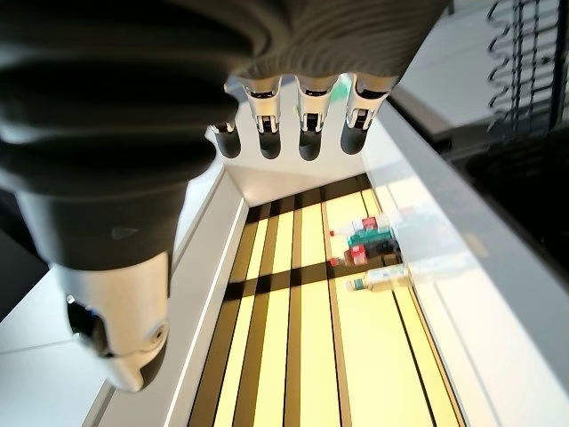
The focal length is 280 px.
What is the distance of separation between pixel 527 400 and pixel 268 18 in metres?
0.350

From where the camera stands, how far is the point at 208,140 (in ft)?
0.221

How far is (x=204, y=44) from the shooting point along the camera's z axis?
2.15 inches

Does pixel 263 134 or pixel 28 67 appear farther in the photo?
pixel 263 134

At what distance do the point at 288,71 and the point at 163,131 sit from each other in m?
0.052

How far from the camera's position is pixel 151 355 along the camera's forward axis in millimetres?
76

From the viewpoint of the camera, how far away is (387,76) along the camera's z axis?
0.303ft

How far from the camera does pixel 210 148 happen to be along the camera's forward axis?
67mm

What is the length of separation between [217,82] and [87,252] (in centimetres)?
4.5

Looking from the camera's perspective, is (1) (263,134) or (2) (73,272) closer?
(2) (73,272)

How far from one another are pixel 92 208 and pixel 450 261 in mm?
403

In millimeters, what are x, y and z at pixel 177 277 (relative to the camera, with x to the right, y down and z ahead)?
(-277, 151, 837)

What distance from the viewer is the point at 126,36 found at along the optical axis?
4.4cm

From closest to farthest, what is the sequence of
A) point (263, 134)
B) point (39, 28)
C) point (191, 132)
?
point (39, 28) < point (191, 132) < point (263, 134)

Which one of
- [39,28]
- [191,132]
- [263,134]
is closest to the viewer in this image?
[39,28]

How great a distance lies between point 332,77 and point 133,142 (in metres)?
0.078

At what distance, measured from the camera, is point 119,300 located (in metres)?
0.061

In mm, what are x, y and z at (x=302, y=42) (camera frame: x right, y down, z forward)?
(8, -48, 73)

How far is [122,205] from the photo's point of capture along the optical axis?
5.1 cm

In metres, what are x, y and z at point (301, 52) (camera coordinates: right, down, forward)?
(0.009, -0.049, 0.078)

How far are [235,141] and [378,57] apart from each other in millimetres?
103

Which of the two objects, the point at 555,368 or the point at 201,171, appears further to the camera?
the point at 555,368

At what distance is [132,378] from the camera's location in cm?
7.5
